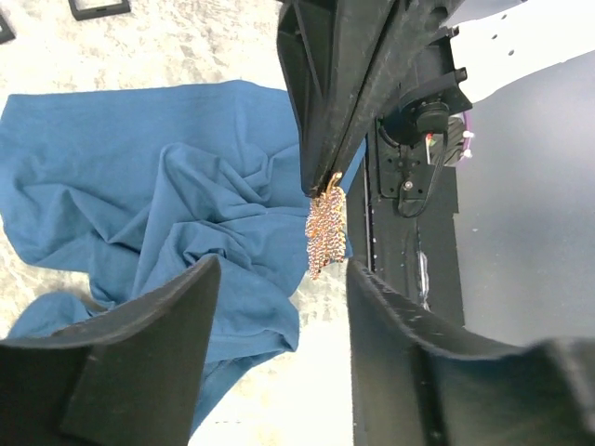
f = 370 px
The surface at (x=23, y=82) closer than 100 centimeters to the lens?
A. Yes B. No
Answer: A
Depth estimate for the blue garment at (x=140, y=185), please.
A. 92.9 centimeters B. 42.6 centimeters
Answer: B
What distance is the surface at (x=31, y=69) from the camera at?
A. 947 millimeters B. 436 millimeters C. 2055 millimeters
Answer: B
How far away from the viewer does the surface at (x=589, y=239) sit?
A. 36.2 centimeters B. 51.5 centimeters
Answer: B
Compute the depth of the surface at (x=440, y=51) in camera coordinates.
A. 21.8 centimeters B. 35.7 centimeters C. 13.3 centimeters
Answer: B
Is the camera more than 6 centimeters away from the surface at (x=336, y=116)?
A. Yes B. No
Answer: A
